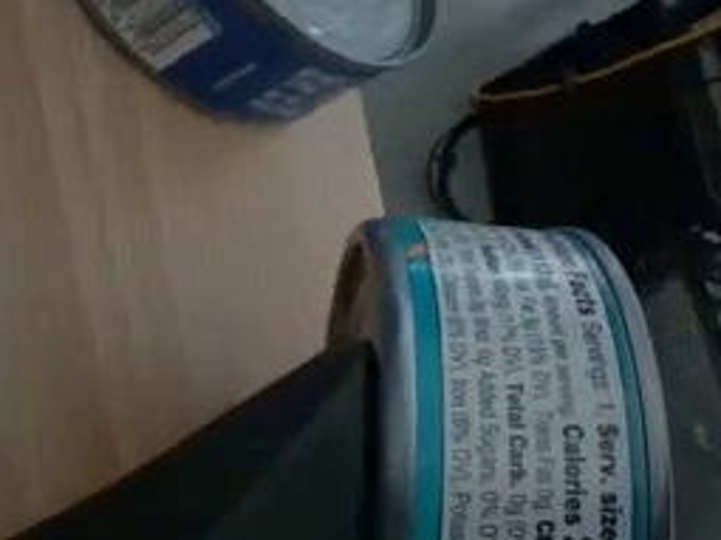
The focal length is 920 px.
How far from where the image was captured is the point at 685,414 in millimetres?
2594

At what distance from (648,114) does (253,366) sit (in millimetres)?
2064

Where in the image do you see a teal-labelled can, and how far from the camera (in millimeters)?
(524, 465), 93 millimeters

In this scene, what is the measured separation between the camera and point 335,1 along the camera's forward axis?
18.8 cm

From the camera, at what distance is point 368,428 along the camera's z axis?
10.2 centimetres

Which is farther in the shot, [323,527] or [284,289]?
[284,289]

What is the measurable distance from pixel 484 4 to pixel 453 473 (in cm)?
278.0

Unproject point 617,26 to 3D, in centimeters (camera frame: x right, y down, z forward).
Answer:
(66.7, -63.2, 229.1)

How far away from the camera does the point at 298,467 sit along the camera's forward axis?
0.265ft

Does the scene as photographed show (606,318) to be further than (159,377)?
No

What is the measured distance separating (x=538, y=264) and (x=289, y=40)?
0.294 ft

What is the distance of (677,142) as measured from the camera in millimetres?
2030

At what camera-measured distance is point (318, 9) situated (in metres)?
0.182

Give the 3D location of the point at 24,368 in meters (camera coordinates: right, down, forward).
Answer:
(-0.050, 0.015, 0.148)

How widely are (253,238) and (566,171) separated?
2080 millimetres

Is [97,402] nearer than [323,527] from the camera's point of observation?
No

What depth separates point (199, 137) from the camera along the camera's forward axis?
0.192 m

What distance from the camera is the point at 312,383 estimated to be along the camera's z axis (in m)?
0.092
